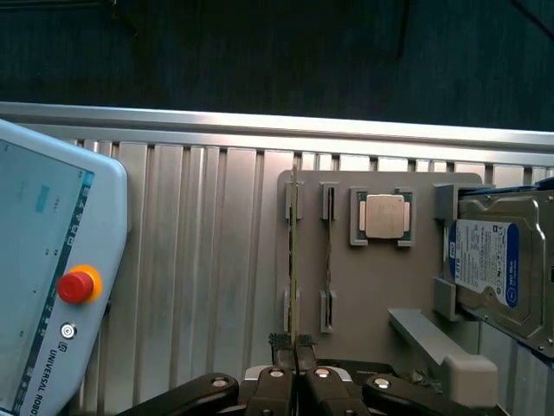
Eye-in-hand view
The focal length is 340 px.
To tow the hard drive over to the square silver processor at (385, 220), which way should the robot drag it, right or left? left
Suppose a toy car drives from the hard drive straight to the photo's left side. Does it have to cross the middle of the photo? yes
With the gripper at the image centre, which of its sides is less likely to bump the square silver processor, right or left? left
